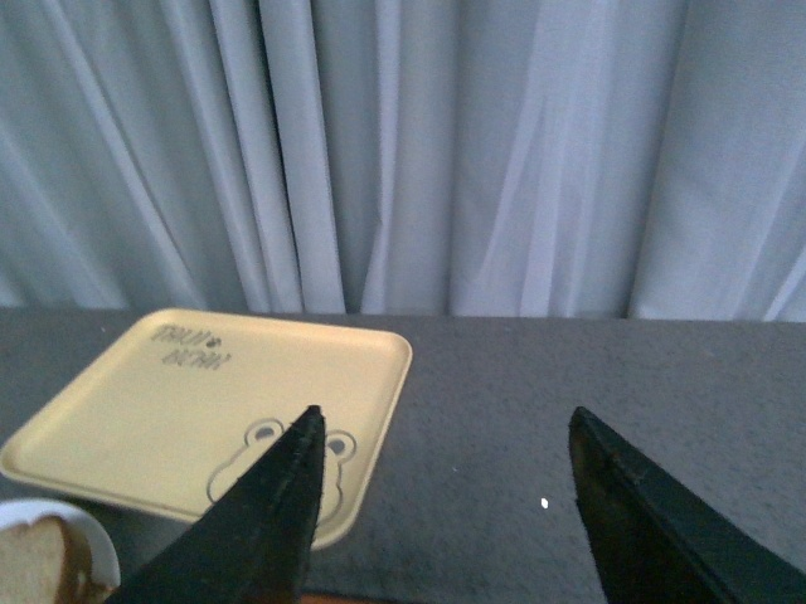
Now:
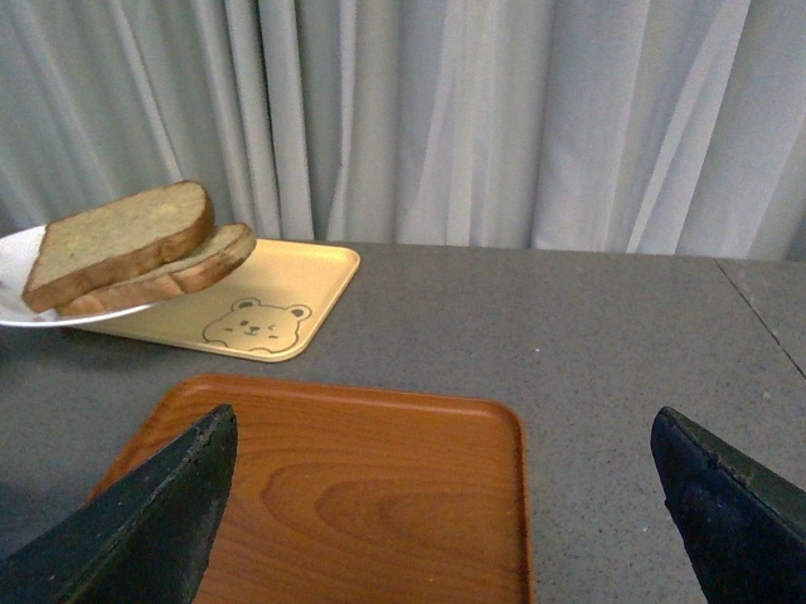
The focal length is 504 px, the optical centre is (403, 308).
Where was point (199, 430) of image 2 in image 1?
on the gripper
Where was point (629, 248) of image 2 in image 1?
[768, 316]
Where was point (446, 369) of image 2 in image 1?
[567, 554]
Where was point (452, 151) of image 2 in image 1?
[534, 204]
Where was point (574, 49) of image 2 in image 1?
[726, 59]
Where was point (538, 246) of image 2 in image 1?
[642, 315]
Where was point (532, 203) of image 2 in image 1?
[635, 262]
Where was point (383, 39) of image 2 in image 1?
[438, 57]
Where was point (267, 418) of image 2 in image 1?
out of view
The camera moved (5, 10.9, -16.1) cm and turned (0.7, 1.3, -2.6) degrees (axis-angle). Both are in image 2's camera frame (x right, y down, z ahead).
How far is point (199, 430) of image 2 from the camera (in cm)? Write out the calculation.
In image 1: it moves with the camera, so can't triangulate
Depth ≈ 8.7 cm
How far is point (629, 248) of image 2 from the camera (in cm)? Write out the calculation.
In image 1: (768, 316)
Lens distortion: small
Corrected for the turn = (768, 316) rotated by (-0.7, -1.3, 2.6) degrees = (750, 338)
Shift in x = 750 − 629 = 121 px
Pixels from centre = 750 − 403 = 347 px
Depth = (focal length × move right − pixels from centre × move ahead) ÷ shift = (504 × 5 − 347 × (-16.1)) ÷ 121 = (2520 − (-5586.7)) ÷ 121 = 8106.7 ÷ 121 = 67.0 cm
